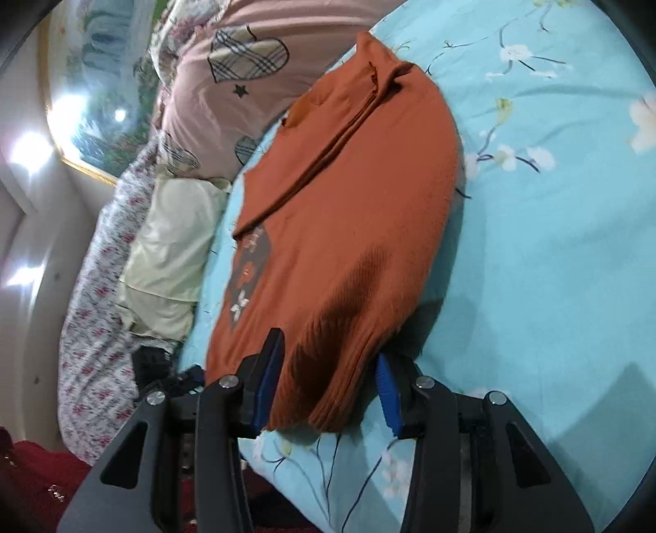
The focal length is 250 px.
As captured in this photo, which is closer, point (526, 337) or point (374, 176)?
point (526, 337)

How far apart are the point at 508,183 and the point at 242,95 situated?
62.3cm

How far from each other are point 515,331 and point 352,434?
0.09m

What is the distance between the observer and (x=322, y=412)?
11.1 centimetres

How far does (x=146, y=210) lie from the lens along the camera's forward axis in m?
0.75

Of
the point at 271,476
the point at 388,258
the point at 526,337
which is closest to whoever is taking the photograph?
the point at 526,337

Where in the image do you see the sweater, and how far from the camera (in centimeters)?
(361, 204), 19.3 centimeters

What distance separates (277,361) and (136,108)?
1.28 meters

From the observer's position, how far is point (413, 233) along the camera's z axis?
0.10 meters

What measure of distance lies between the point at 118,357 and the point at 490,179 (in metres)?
0.94

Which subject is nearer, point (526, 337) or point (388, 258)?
point (526, 337)

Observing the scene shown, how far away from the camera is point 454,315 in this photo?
9.1 centimetres

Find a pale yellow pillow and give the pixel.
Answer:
[163,254]

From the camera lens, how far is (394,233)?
109 millimetres

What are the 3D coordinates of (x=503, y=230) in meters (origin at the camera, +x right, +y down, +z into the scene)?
(0.074, -0.017, 0.084)

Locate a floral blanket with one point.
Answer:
(90, 320)

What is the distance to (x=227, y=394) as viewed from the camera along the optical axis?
0.226 ft

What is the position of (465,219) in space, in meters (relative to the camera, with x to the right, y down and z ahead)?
(0.065, -0.023, 0.102)

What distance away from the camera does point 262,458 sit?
171 mm

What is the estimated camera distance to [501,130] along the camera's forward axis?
0.317 feet
